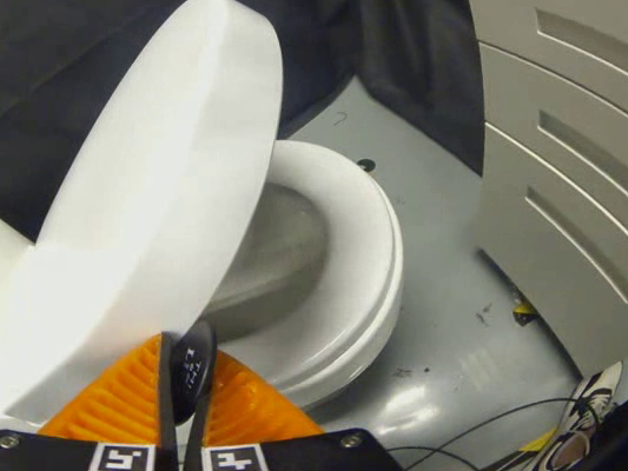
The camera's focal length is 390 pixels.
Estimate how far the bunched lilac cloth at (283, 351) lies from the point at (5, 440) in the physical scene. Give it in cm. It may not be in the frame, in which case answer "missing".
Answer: missing
What's the distance from my viewpoint to the point at (355, 170)? Give it in cm.
Answer: 35.4 centimeters
Give a pixel on the seat, and its distance along the optical axis in cm. It may not be in the frame, in which case answer "missing".
Answer: (356, 273), 28.6 centimeters
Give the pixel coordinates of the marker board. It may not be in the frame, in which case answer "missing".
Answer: missing
Given 20 centimeters, is the point at (521, 210) nearer the camera than that? Yes or no?
Answer: no
